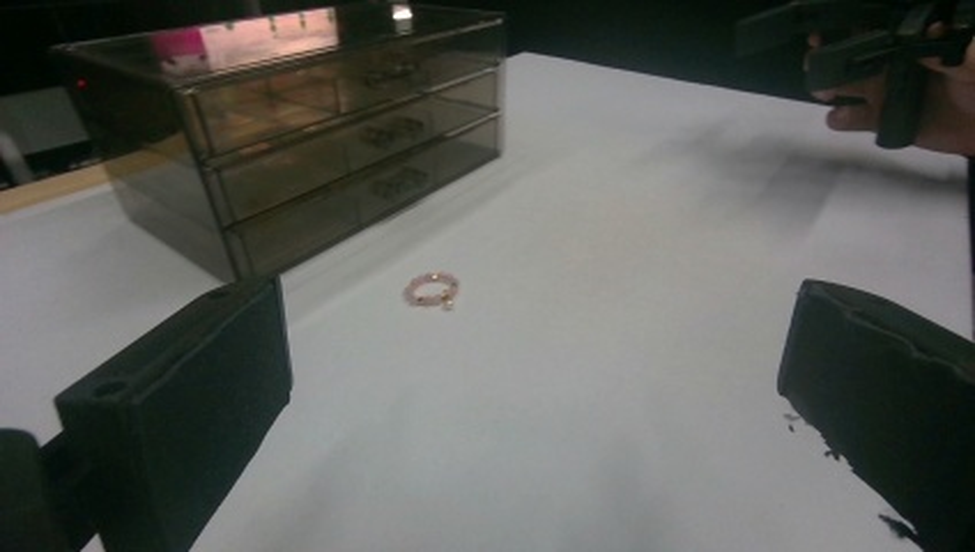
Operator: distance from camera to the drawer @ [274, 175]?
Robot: 252 millimeters.
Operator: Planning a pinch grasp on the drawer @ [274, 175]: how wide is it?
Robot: 28 millimeters.
